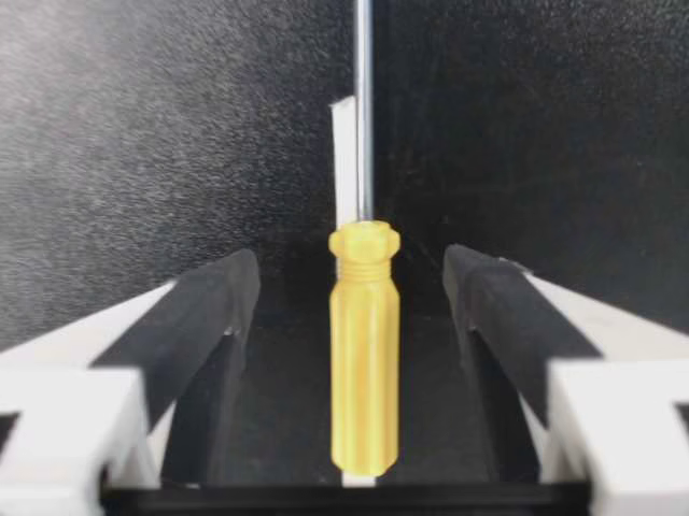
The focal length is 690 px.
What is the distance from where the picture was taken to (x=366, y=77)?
169 millimetres

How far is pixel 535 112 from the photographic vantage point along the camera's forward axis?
0.564 ft

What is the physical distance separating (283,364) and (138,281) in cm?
4.5

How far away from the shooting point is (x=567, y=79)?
170 mm

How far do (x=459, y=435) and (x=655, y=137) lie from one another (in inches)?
3.74

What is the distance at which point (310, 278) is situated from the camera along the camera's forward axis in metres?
0.18

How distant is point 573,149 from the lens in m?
0.17

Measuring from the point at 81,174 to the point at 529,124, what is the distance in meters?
0.12

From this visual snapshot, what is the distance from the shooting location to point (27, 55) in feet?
0.55

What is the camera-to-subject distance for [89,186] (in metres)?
0.18

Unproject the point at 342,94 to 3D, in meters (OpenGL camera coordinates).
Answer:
(0.000, 0.044, -0.171)

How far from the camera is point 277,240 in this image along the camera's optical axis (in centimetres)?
18.0

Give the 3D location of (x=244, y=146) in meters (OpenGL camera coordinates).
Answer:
(-0.024, 0.031, -0.174)

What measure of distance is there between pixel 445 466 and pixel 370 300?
74mm

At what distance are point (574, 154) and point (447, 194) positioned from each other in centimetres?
3.4

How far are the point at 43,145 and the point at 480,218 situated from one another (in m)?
0.11

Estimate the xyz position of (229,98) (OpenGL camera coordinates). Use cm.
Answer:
(-2.8, 4.3, -17.1)

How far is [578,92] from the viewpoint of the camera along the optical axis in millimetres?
171
